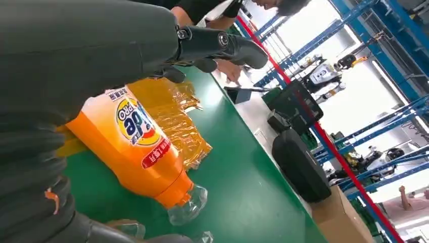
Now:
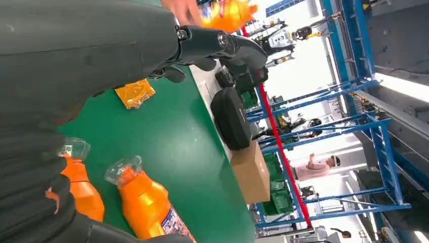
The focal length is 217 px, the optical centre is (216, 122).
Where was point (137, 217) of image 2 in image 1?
out of view
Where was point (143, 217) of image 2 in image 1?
out of view
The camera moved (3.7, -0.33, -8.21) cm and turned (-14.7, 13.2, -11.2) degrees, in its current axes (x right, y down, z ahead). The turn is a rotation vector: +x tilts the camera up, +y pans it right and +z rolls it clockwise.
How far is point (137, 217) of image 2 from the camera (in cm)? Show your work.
In image 1: out of view, so can't triangulate
Estimated depth: about 34.2 cm
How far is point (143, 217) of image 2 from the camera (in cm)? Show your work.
In image 1: out of view, so can't triangulate
Estimated depth: about 34.3 cm
